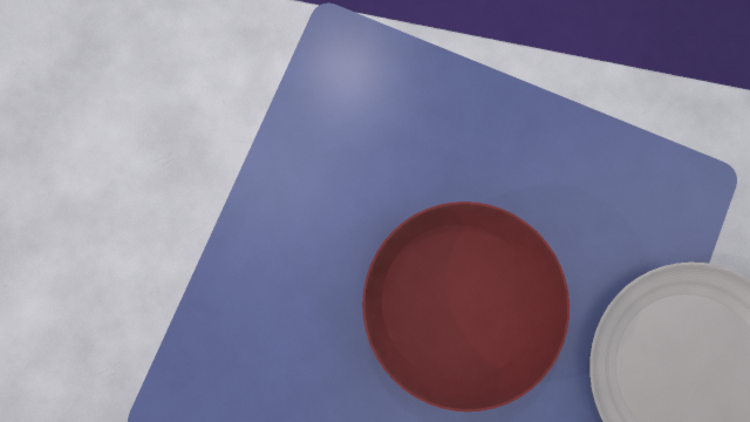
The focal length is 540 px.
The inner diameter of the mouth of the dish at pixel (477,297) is 13.3 cm.
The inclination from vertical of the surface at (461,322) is 90 deg.
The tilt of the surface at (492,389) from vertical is 24 deg.
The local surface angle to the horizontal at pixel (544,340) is 66 deg.
